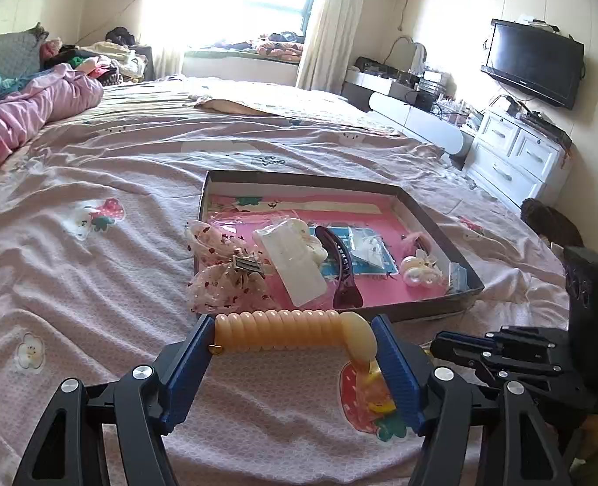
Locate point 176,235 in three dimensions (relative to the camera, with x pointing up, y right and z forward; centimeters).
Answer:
(0.9, -13.1, 26.9)

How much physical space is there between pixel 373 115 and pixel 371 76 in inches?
16.83

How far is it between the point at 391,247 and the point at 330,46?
2.774m

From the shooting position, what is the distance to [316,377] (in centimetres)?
18.2

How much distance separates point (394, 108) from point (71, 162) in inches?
84.89

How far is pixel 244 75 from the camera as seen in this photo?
2360 millimetres

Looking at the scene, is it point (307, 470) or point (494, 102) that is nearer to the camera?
point (307, 470)

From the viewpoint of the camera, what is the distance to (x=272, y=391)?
164 millimetres

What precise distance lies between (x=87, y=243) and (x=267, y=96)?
1.096m

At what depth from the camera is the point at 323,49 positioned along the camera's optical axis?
222.6 centimetres

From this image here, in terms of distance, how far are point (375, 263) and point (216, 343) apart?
217 mm

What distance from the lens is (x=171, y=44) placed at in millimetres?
1825

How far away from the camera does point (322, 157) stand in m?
0.536

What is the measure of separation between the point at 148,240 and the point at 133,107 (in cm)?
83.1

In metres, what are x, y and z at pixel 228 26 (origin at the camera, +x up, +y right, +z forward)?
(2.406, -0.751, 2.197)

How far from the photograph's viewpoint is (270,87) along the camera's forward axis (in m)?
1.366

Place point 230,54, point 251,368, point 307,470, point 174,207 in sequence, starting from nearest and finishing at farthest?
point 307,470
point 251,368
point 174,207
point 230,54

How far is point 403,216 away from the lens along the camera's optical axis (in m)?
0.405

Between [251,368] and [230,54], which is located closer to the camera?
[251,368]

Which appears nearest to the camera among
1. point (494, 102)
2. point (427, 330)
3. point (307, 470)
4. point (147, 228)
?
point (307, 470)

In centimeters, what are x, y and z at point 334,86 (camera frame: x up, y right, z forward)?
(169.3, 39.2, 255.9)

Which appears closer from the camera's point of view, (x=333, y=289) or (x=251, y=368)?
(x=251, y=368)

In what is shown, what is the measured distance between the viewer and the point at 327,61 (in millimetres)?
2328
